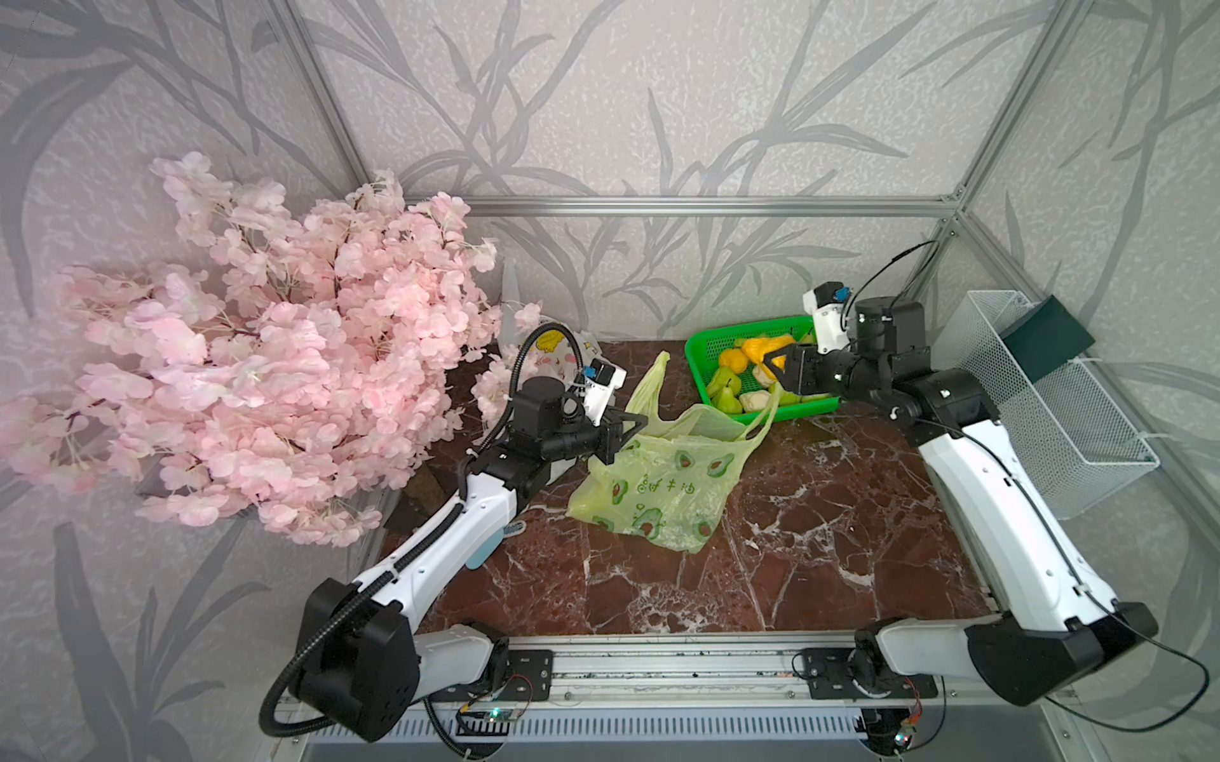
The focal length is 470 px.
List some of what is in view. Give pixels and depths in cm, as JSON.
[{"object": "aluminium base rail", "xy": [749, 688], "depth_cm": 73.9}, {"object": "pink artificial blossom tree", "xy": [292, 365], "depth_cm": 42.3}, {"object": "dark green card", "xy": [1041, 340], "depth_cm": 74.4}]
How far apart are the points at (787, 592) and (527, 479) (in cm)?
54.1
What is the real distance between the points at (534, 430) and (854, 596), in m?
0.65
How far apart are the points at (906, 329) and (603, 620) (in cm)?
66.3
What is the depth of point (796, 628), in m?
0.80
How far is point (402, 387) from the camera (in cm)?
57.6
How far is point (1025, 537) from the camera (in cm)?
40.8
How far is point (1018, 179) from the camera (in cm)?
84.1
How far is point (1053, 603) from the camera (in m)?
0.39
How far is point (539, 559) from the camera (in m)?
0.87
